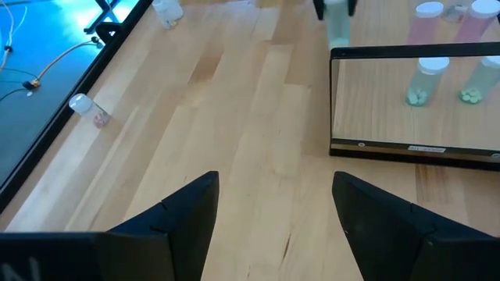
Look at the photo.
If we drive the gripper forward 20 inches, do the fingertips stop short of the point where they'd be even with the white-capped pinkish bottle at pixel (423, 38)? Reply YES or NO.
NO
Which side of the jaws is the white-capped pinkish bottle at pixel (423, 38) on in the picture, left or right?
right
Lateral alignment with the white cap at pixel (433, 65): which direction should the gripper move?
right
